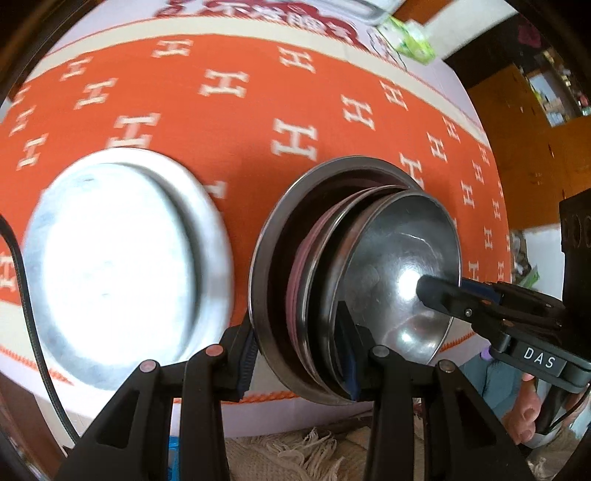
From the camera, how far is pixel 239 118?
20.1 cm

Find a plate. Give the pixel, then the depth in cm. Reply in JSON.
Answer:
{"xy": [273, 237], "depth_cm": 10.0}

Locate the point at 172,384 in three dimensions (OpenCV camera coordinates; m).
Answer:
(-0.043, 0.047, 0.062)

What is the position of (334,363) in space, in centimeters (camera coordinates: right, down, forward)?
(1.7, 4.8, 8.7)

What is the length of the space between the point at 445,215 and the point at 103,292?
9.89 inches

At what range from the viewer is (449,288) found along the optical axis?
4.70 inches

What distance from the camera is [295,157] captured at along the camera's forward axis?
0.217 meters

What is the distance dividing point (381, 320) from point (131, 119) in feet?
0.959

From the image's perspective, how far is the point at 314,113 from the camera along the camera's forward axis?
9.08 inches

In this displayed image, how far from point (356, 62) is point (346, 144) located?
19.9 centimetres

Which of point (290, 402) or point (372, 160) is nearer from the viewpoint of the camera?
point (372, 160)

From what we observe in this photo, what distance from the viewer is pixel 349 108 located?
0.250 m

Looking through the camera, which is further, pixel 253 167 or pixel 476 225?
pixel 476 225

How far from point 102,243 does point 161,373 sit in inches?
5.49

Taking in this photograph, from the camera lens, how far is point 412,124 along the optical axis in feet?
0.963

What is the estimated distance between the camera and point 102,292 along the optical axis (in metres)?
0.134

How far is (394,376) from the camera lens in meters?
0.062
